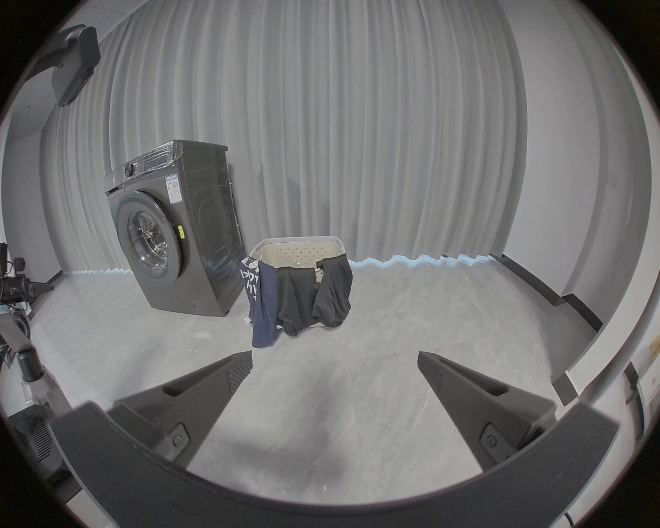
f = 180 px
> Distance from camera: which is greater, the spot at pixel <406, 328> or the spot at pixel <306, 379>? Reply in plain English.
Of the spot at pixel <406, 328> and the spot at pixel <306, 379>, the one sitting further away is the spot at pixel <406, 328>.
> Distance from camera: which is greater, the basket seen at <296, 254> or the spot at pixel <282, 404>? Reply in plain English.
Of the basket seen at <296, 254> and the spot at pixel <282, 404>, the one sitting further away is the basket seen at <296, 254>.
> Distance from camera: which is greater, the spot at pixel <190, 252> or the spot at pixel <492, 244>? Reply in plain English.
Of the spot at pixel <190, 252> and the spot at pixel <492, 244>, the one sitting further away is the spot at pixel <492, 244>.
> So how far away from us is the spot at pixel <479, 175> in this picture? A rough figure will do. Reply in plain English.
The spot at pixel <479, 175> sits 99cm from the camera.
> Distance from camera to the spot at pixel <435, 241>: does it exceed 77cm? Reply YES or NO.
YES
